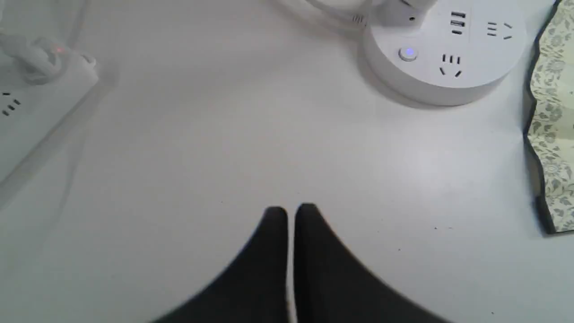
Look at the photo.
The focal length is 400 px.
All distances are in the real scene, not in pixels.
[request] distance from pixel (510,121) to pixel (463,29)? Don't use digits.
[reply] ten centimetres
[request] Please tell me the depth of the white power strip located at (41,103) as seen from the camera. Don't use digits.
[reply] thirty-six centimetres
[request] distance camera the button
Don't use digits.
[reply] thirty-six centimetres
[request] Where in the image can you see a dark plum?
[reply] not in the image
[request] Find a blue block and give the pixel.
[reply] blue block not visible
